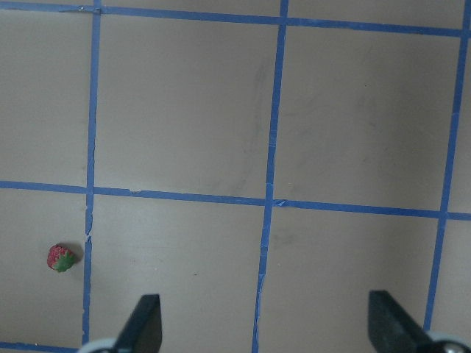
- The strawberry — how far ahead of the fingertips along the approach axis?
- about 28.3 centimetres
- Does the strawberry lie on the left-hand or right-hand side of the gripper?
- left
